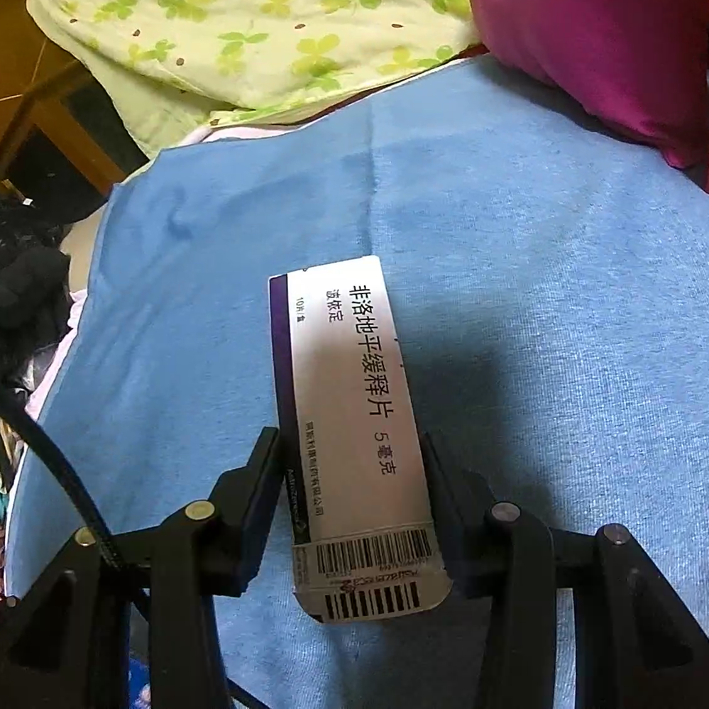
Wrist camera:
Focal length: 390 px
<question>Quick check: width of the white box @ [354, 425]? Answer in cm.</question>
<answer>Approx. 3.9 cm.</answer>
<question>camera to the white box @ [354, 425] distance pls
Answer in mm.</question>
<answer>Approx. 109 mm.</answer>
